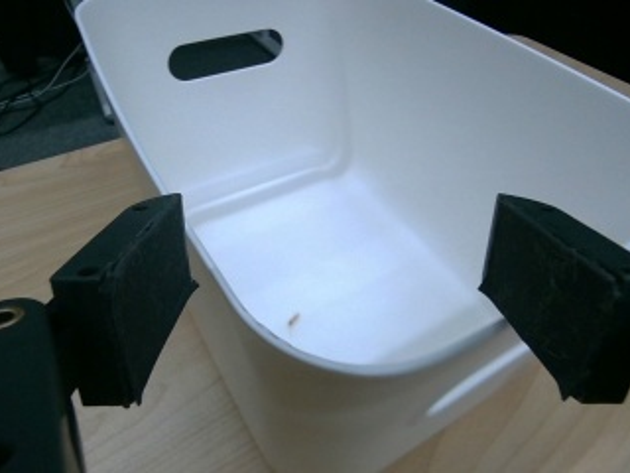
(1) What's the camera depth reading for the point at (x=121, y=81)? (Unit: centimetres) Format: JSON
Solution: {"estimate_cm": 26.4}
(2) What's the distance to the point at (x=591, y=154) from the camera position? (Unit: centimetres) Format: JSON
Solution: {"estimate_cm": 21.7}
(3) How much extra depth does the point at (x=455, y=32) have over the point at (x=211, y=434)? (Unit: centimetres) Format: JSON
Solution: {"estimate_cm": 3.5}
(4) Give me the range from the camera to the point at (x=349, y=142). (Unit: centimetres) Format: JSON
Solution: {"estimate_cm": 35.0}
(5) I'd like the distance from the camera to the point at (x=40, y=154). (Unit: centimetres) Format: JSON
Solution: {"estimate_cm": 139.4}
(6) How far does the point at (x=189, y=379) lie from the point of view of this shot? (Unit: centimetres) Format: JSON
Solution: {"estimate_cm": 24.0}
